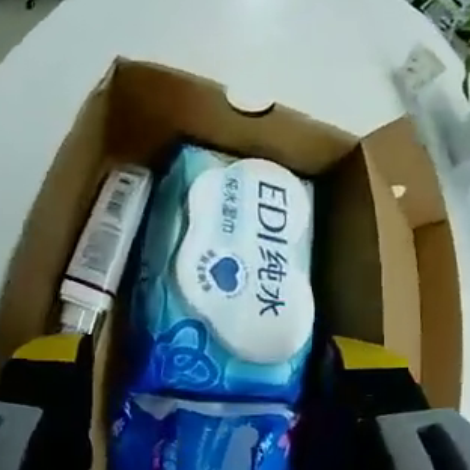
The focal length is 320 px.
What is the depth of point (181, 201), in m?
0.160
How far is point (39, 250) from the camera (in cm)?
11.5
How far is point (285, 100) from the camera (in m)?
0.321
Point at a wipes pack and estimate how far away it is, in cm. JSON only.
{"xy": [223, 309], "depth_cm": 13.1}
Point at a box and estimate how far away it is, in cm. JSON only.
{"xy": [383, 270], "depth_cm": 13.8}
